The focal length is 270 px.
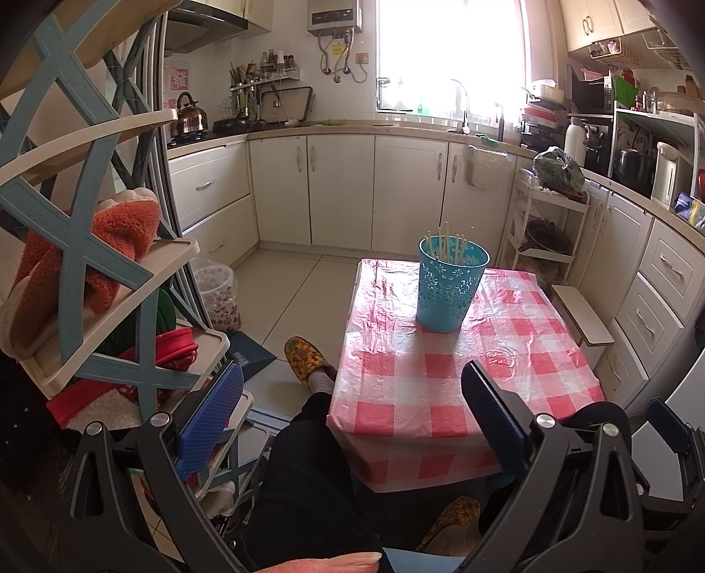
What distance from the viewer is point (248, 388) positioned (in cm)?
87.4

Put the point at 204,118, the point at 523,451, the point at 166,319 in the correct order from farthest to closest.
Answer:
the point at 204,118 > the point at 166,319 > the point at 523,451

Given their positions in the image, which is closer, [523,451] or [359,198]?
[523,451]

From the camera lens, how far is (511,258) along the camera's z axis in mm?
1197

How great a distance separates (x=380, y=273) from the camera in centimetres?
68.2

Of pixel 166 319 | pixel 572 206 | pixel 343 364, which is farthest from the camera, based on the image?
pixel 572 206

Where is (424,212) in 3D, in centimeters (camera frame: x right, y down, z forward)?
(39.1, -39.0, 136.6)

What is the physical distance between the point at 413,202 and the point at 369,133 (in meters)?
0.429

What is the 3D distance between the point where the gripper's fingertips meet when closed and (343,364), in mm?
321

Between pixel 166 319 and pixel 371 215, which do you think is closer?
pixel 166 319

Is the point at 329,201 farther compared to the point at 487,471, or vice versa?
the point at 329,201

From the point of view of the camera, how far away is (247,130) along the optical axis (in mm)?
1429

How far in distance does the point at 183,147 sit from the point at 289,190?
26.92 inches

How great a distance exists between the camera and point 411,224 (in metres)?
1.424

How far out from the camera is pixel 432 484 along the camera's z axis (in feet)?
1.196

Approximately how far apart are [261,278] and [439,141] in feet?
3.893

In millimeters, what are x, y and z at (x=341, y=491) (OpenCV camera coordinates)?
(-13, 292, 306)

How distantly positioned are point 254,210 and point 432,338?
1.447 metres

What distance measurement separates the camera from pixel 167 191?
0.419 meters

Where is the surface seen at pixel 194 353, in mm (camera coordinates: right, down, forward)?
(-198, 85, 296)

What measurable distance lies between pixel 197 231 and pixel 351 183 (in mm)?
828

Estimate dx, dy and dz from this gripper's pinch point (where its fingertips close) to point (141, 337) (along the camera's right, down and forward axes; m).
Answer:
(-0.216, 0.019, 0.085)

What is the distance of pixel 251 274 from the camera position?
1.491m

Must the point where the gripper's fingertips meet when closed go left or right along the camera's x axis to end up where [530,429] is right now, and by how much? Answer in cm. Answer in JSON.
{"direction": "right", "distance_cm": 5.9}

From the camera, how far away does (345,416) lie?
355mm

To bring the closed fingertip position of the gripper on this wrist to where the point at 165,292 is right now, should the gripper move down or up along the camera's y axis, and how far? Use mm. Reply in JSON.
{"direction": "up", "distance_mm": 26}

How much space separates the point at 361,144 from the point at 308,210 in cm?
48.8
